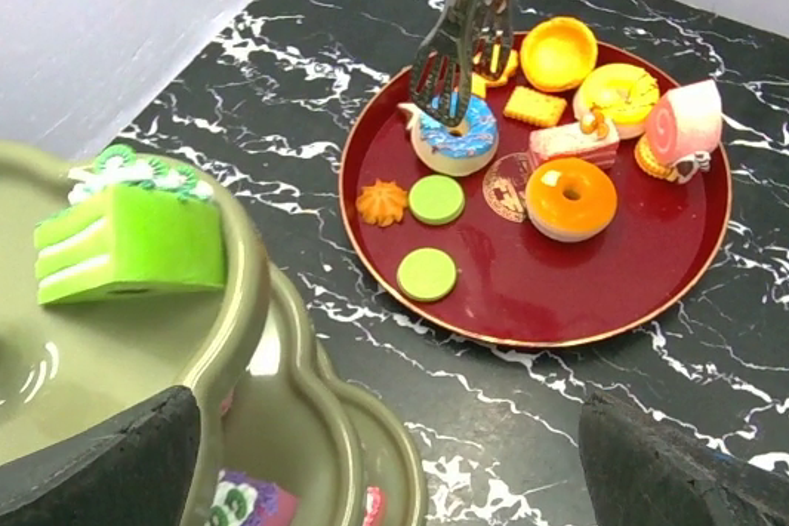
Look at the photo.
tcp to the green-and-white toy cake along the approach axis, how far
56mm
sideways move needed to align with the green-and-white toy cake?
Left by 76mm
